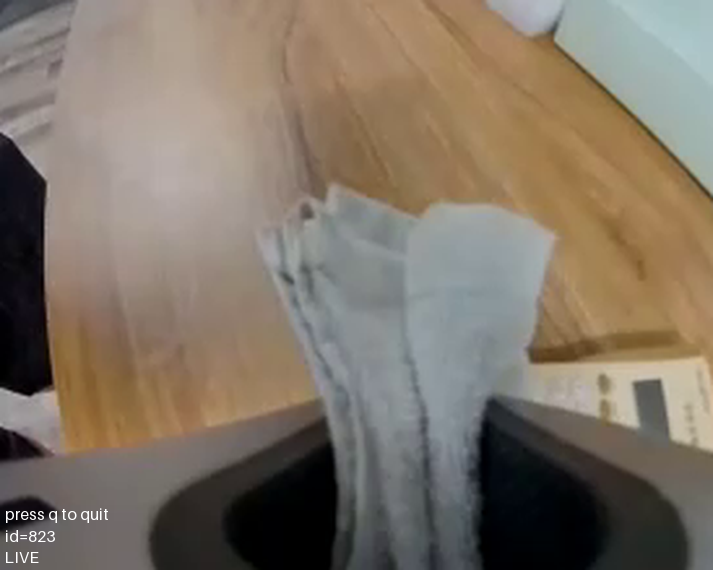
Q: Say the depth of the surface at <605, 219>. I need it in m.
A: roughly 0.178 metres
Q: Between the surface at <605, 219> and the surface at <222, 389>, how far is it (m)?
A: roughly 0.197 metres
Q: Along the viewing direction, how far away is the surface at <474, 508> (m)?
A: roughly 0.090 metres
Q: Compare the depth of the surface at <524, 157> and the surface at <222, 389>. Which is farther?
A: the surface at <524, 157>
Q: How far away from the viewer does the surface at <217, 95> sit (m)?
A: roughly 0.206 metres
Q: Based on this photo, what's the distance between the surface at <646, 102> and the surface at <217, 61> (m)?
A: roughly 0.279 metres
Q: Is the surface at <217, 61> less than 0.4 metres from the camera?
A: yes
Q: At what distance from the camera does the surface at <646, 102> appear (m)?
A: roughly 0.189 metres
